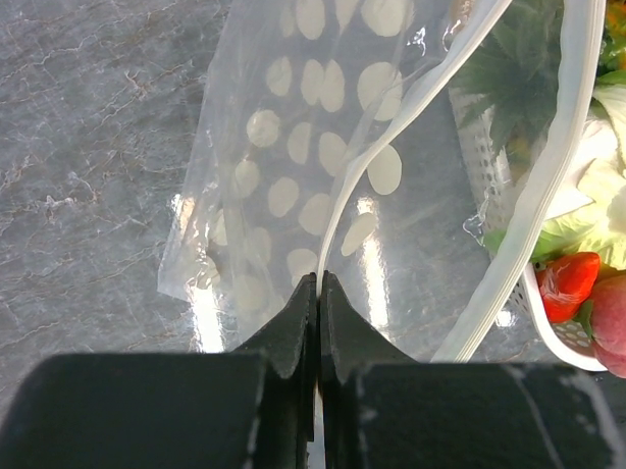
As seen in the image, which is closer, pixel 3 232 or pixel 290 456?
pixel 290 456

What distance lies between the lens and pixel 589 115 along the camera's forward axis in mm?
223

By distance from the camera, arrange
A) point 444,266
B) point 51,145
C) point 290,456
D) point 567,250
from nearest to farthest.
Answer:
1. point 290,456
2. point 567,250
3. point 51,145
4. point 444,266

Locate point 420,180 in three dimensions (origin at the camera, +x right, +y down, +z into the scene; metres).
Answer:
(0.097, -0.048, 0.356)

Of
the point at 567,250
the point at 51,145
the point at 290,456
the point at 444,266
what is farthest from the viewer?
the point at 444,266

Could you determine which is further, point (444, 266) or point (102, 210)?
point (444, 266)

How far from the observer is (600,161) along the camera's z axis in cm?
22.3

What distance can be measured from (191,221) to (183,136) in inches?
2.68

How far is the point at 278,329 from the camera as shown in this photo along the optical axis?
0.310 ft

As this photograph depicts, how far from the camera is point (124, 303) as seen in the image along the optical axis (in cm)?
32.4

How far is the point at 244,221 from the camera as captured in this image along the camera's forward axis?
0.333 meters

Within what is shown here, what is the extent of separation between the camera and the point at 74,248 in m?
0.313

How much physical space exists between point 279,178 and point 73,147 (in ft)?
0.516

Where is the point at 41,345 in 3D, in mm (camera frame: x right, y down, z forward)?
(-214, 87, 317)

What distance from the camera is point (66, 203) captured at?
1.013ft

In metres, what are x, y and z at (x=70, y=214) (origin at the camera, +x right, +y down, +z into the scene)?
(-0.186, -0.015, 0.310)

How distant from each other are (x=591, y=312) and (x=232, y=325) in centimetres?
27.7

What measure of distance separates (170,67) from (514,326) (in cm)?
39.0

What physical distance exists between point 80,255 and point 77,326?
0.189 ft

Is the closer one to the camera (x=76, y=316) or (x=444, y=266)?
(x=76, y=316)

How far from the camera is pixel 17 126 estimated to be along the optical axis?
0.297 metres

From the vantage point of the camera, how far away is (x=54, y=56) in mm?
296

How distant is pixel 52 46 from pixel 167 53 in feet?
0.264
